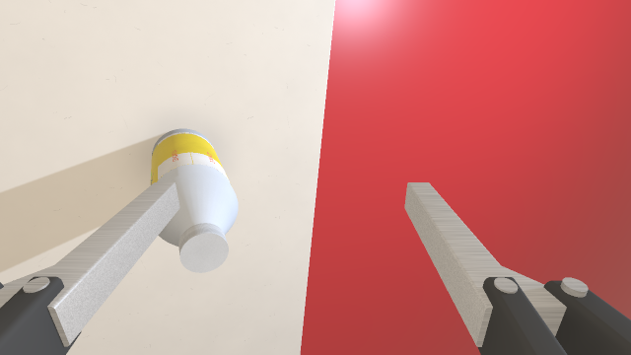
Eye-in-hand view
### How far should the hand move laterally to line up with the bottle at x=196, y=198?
Left by 3 inches

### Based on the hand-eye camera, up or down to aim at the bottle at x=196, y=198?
Down

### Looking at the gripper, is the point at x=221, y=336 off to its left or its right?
Left

